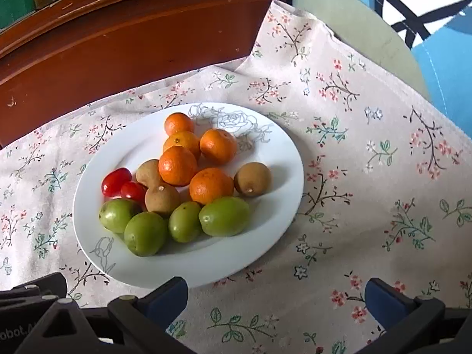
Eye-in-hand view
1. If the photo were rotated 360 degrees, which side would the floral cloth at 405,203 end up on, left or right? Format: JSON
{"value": "right"}
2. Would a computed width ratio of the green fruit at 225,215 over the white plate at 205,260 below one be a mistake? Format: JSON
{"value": "no"}
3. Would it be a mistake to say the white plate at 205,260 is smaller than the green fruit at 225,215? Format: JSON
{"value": "yes"}
